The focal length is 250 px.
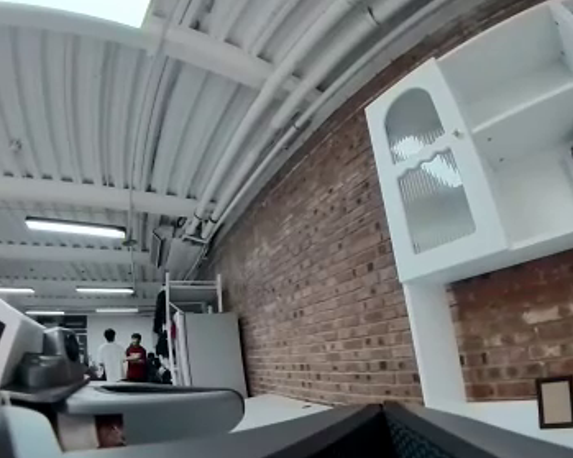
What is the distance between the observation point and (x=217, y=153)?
2.526 meters

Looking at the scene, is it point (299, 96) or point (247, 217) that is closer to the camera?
point (299, 96)

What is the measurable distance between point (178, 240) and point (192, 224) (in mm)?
623

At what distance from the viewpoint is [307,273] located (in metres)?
1.527

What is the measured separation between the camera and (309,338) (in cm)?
141.8

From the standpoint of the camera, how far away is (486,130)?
460mm

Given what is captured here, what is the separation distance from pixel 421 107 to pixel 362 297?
2.755 feet

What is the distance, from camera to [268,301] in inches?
77.29

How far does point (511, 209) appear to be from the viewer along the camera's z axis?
1.706 feet

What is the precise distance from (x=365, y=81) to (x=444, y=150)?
43.23 inches

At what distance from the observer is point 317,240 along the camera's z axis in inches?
58.48

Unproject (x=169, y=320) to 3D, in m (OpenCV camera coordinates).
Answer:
(-1.229, 0.868, 2.495)

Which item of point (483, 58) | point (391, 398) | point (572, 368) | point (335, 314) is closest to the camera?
point (572, 368)

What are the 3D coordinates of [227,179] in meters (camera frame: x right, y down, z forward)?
(-0.617, -0.509, 2.734)

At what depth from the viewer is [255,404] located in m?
1.517

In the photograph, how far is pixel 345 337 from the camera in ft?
3.774

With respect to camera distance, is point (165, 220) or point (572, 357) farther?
point (165, 220)

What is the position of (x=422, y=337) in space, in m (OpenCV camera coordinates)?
(0.340, 0.280, 0.528)

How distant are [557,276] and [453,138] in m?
0.506

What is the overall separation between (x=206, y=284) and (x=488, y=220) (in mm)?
2932

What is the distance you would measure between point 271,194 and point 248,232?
52.1 cm

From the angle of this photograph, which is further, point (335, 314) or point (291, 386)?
point (291, 386)

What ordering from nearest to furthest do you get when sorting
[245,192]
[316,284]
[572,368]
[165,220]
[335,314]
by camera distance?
[572,368], [335,314], [316,284], [245,192], [165,220]
